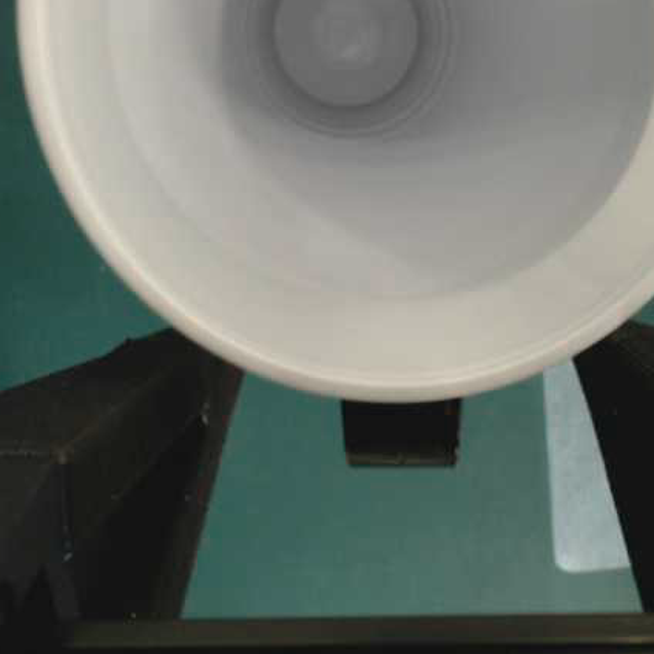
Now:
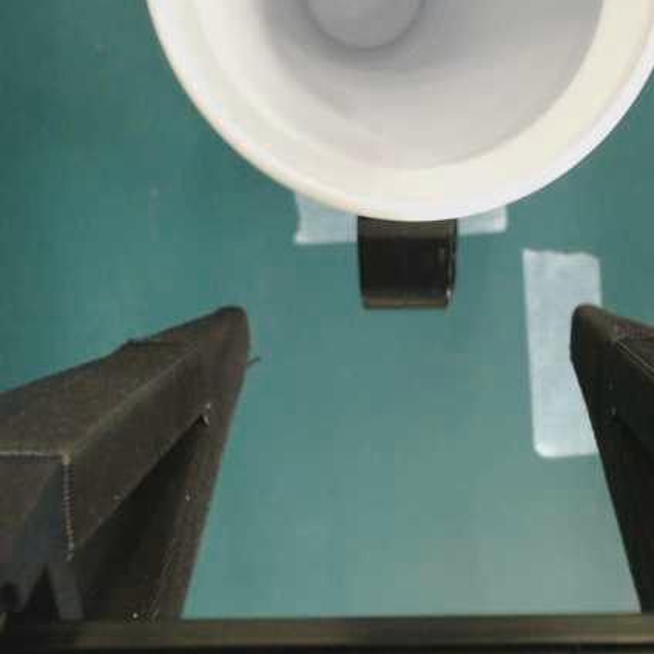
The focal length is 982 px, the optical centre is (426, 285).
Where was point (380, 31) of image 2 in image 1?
[368, 85]
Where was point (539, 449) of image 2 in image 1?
[561, 563]
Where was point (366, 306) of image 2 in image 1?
[353, 463]
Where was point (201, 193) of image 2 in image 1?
hidden
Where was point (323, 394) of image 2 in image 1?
[310, 501]
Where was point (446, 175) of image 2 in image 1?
[450, 316]
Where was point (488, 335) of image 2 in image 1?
[501, 434]
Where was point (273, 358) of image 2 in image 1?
[251, 461]
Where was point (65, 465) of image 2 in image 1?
on the gripper
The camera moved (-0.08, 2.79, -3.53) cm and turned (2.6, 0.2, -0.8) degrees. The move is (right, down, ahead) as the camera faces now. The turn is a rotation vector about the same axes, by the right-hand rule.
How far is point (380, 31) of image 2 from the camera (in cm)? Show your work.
Match in image 1: (368, 85)
Lens distortion: small
Corrected for the turn = (368, 85) rotated by (-2.6, -0.2, 0.8) degrees = (368, 130)
Shift in y = 130 - 31 = 99 px
Pixels from centre = 130 - 285 = -155 px
Depth = (focal length * move down - pixels from centre * move ahead) / shift = (982 * 2.79 - (-155) * (-3.53)) / 99 = (2739.78 - 547.15) / 99 = 2192.63 / 99 = 22.1 cm
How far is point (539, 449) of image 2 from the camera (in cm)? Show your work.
Match in image 1: (561, 563)
Lens distortion: small
Corrected for the turn = (561, 563) rotated by (-2.6, -0.2, 0.8) degrees = (555, 614)
Shift in y = 614 - 449 = 165 px
Pixels from centre = 614 - 285 = 329 px
Depth = (focal length * move down - pixels from centre * move ahead) / shift = (982 * 2.79 - 329 * (-3.53)) / 165 = (2739.78 - (-1161.37)) / 165 = 3901.15 / 165 = 23.6 cm
